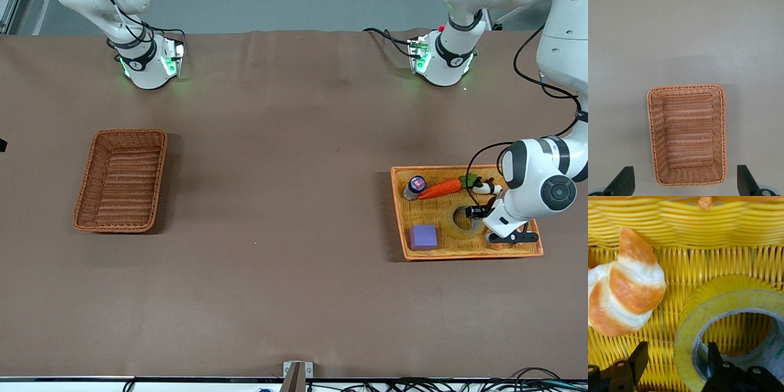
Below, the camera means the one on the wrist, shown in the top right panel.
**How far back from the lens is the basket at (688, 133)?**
Depth: 62.4 centimetres.

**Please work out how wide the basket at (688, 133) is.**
Approximately 24.6 centimetres.

